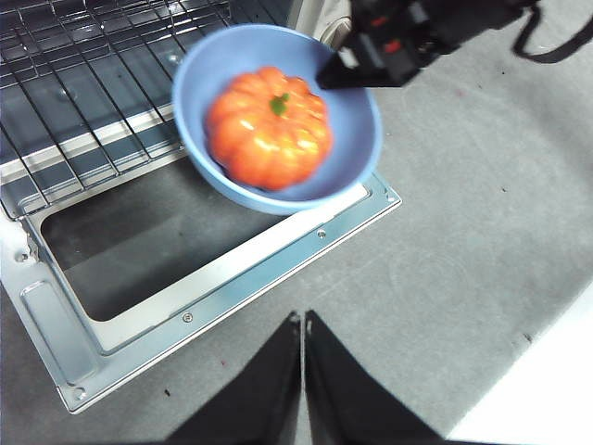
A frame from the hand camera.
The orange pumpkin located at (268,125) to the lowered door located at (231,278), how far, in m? 0.113 meters
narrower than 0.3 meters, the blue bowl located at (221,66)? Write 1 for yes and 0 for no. 1
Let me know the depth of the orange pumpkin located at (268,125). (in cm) Somewhere near 28.5 centimeters.
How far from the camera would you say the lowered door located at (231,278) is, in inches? 12.2 inches.
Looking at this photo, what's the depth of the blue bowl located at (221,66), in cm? 30.8 centimeters from the camera.
